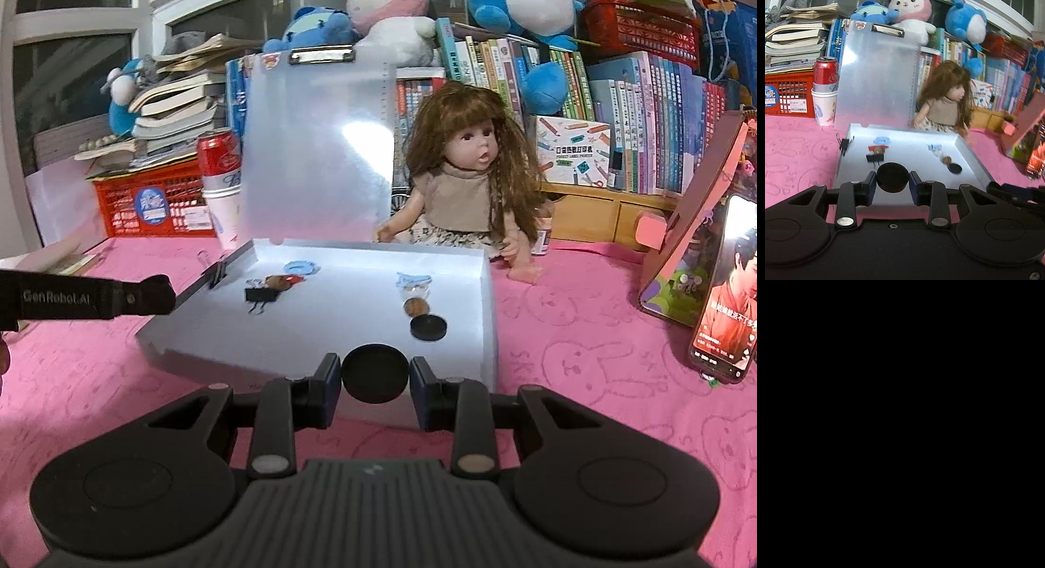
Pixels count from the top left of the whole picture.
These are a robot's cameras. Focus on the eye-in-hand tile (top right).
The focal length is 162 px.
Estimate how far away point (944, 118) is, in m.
0.466
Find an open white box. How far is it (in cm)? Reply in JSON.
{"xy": [970, 151], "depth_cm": 37.4}
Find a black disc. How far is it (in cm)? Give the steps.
Position in the image: (892, 177)
Edges: (892, 162), (892, 193)
Apparent span = 193 − 162 = 31 px
Real span ≈ 3.2 cm
Depth = focal length × real span / apparent span = 162 × 3.2 / 31 = 16.7 cm
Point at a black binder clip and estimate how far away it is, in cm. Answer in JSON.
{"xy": [875, 158], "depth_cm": 32.0}
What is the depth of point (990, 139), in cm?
54.0
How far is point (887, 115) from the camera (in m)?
0.445
